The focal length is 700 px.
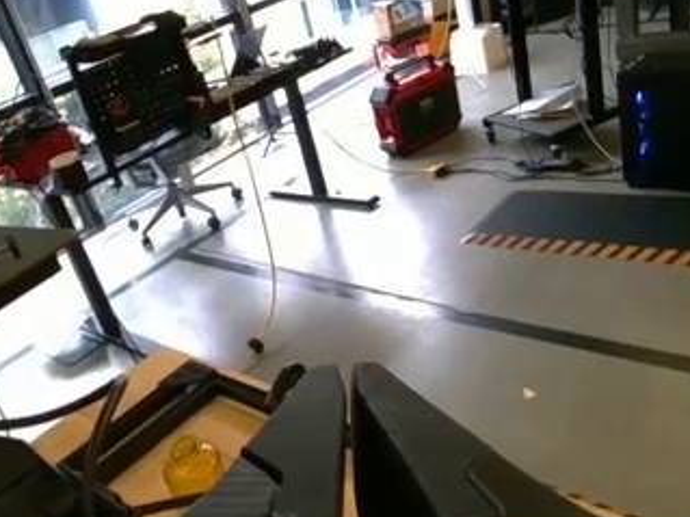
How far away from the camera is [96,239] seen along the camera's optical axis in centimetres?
377.6

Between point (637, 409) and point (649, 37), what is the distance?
5.733 feet

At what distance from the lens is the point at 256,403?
34.49 inches

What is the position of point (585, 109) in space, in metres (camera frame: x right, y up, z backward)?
(1.169, 0.735, -3.595)

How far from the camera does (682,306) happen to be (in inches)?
90.80

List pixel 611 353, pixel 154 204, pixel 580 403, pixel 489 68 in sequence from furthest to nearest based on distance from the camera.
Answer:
pixel 489 68, pixel 154 204, pixel 611 353, pixel 580 403

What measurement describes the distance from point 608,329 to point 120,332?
187.1cm

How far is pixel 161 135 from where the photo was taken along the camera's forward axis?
2.54m

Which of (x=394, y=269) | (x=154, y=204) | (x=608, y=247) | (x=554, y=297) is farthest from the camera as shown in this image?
(x=154, y=204)

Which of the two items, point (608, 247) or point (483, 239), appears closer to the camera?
point (608, 247)

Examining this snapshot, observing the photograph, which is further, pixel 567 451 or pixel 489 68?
pixel 489 68

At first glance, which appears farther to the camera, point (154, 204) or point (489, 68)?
point (489, 68)

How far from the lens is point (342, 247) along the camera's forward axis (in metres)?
3.22

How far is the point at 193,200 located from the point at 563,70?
88.93 inches

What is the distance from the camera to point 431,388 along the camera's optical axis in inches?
87.47

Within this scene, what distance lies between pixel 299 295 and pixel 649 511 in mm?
1603

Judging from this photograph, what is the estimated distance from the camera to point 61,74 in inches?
146.94

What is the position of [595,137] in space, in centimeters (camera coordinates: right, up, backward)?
(118.5, 57.8, -348.9)

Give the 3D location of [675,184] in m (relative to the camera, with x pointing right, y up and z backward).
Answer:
(1.329, 0.297, -2.982)

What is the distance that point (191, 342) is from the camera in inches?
109.60

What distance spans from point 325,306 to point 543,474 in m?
1.20

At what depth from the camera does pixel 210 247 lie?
356.1 cm

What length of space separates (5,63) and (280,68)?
5.101 feet
